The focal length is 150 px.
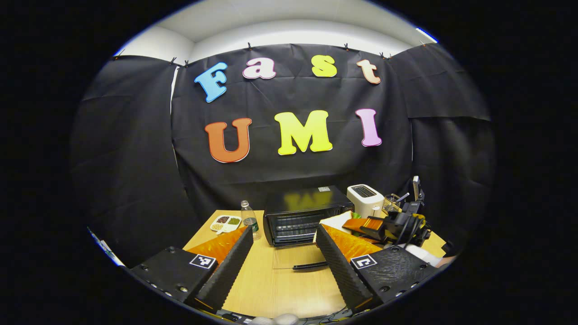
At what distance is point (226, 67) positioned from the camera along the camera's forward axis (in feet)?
2.353

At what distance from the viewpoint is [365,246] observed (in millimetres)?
86

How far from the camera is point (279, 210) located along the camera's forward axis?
46.1 cm

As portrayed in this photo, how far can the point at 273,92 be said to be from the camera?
2.574 feet

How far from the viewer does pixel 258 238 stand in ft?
1.749

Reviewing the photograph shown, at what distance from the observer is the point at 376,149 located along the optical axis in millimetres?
837

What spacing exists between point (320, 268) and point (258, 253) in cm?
24.6

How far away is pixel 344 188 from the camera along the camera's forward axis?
872 millimetres

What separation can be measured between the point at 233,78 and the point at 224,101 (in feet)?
0.673

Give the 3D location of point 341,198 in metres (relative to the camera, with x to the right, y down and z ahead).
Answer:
(0.201, 0.138, 0.494)

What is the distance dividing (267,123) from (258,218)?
61.7 cm

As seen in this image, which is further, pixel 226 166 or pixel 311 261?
pixel 226 166

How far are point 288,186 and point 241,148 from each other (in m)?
0.386

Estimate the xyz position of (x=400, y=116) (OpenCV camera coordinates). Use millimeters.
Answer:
(807, -401, 726)

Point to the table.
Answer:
[275,289]

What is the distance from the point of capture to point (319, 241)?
12.9 cm

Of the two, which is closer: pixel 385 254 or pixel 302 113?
pixel 385 254

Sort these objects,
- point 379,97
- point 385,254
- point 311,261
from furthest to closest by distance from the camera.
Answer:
point 379,97 → point 311,261 → point 385,254

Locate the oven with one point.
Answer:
[307, 214]
